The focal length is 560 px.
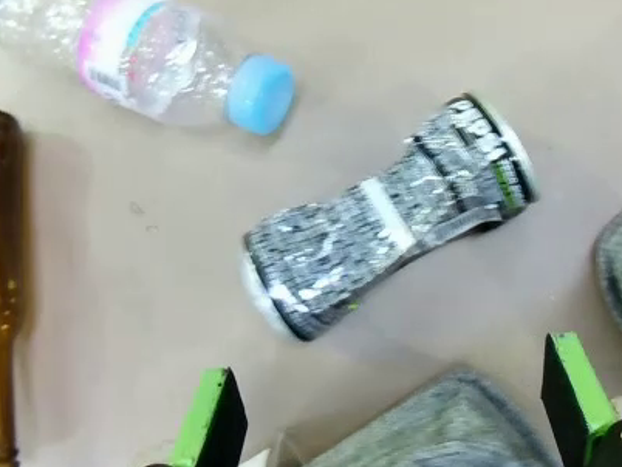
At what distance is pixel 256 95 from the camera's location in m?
0.22

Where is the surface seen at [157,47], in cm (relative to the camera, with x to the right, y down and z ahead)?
(-6.6, -7.9, 22.3)

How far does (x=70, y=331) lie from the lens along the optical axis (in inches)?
10.63

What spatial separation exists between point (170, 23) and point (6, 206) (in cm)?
12.8

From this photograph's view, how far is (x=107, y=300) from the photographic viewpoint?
0.874 ft

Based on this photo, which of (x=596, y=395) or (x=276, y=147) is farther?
(x=276, y=147)

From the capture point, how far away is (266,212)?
0.25 meters

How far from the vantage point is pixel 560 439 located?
0.12 metres

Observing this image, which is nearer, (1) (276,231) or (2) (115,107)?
(1) (276,231)

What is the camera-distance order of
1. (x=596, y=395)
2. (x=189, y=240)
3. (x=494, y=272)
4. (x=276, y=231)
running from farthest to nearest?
(x=189, y=240)
(x=494, y=272)
(x=276, y=231)
(x=596, y=395)

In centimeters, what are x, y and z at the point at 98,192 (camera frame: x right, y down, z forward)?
(-10.9, -2.1, 27.1)

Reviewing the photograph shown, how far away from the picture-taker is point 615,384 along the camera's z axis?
216mm

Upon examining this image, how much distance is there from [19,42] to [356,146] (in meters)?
0.19

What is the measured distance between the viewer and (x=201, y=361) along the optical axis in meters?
0.26

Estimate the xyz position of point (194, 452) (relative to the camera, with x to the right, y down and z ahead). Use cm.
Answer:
(-2.6, 4.9, 11.5)

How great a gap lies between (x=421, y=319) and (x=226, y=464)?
0.416 feet

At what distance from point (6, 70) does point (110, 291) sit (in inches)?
6.01

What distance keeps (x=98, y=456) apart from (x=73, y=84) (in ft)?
0.66

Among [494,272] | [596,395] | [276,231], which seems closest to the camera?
[596,395]

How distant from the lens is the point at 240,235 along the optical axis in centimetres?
25.4

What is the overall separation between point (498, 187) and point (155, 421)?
0.629ft

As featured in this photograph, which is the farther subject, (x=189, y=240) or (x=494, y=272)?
(x=189, y=240)

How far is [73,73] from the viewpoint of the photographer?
260 millimetres
